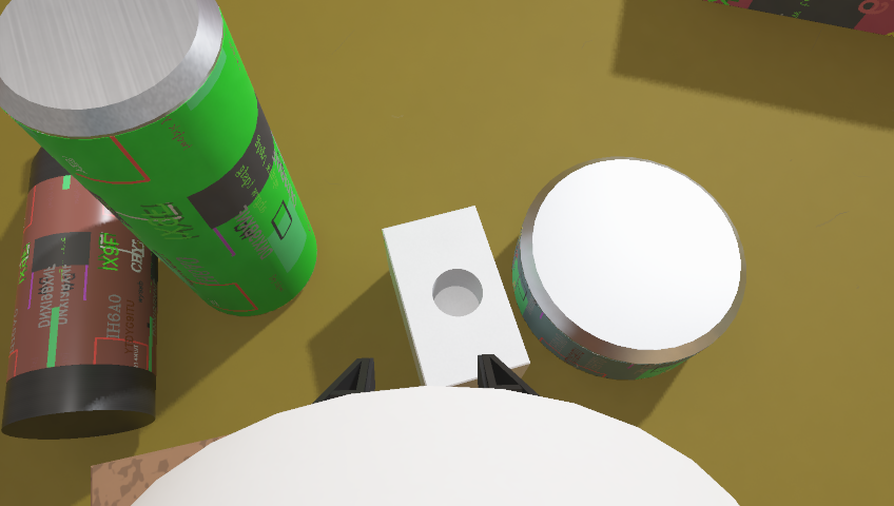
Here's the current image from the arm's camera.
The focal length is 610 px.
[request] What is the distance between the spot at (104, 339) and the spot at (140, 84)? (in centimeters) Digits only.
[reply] 10.9
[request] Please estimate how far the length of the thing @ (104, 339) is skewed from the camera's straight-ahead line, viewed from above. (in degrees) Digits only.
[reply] 12
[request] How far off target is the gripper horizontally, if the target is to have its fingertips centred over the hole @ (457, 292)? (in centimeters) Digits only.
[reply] 4.2
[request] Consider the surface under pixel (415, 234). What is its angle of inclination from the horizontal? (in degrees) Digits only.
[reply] 0
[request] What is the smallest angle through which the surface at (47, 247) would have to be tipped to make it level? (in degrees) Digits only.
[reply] 10
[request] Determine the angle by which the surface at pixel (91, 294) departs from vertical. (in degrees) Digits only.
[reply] 61
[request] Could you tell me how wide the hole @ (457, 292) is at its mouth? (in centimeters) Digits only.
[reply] 1.8
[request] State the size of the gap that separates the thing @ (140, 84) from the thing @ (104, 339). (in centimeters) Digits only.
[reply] 0.7
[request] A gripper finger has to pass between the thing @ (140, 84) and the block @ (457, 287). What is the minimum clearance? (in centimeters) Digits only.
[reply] 3.0
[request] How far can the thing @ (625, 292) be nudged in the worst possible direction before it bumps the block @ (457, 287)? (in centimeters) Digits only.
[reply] 1.1
